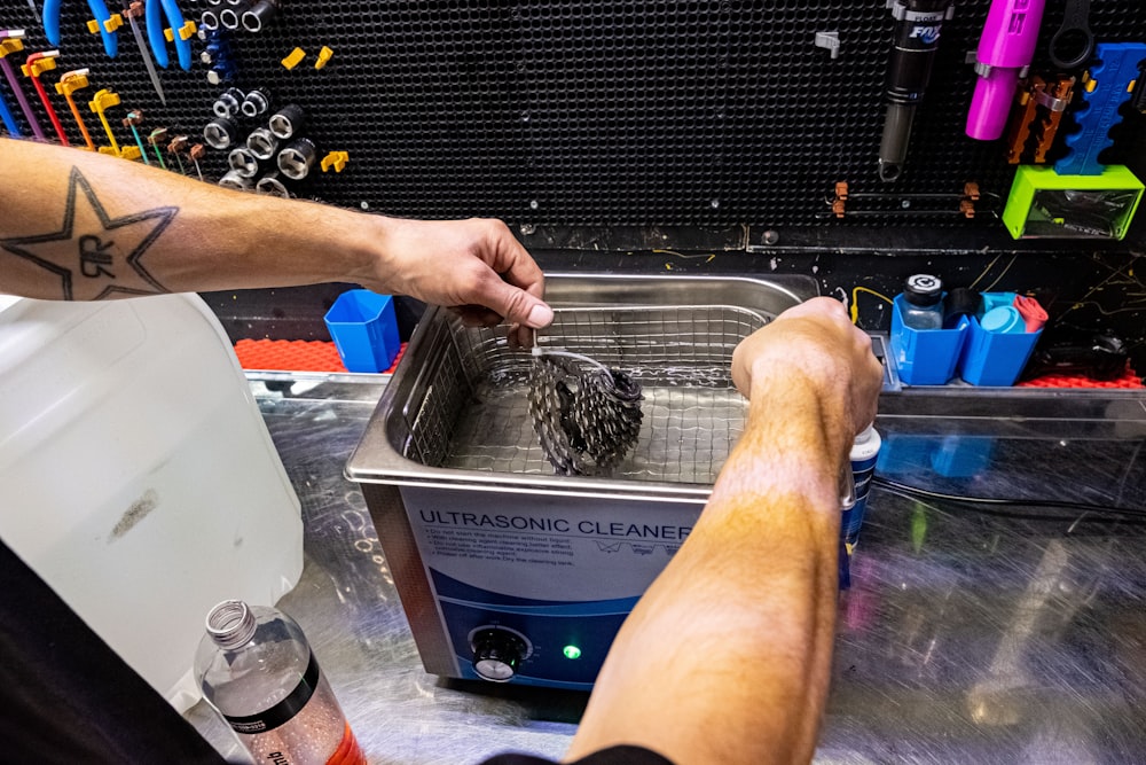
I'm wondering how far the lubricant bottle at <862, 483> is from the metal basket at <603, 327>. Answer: About 19.5 cm.
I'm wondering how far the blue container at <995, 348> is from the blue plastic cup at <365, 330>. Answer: About 50.5 cm.
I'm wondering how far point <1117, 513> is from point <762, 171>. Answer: About 35.2 cm.
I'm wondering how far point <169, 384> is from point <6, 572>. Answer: About 19.2 cm.
